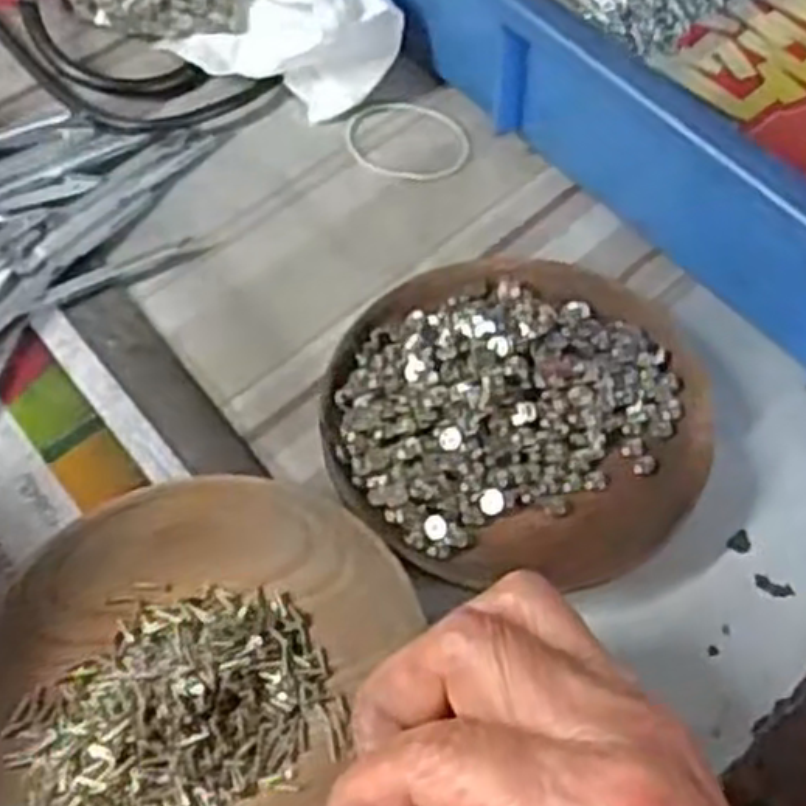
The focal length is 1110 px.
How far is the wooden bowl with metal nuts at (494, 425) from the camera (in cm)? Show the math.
Endpoints: (320, 425), (712, 425)
Real size ≈ 12.0 cm
Size in the image = 712 - 320 = 392 px
Distance from the camera = focal length * real size / size in the image = 1110 * 12.0 / 392 = 34.0 cm
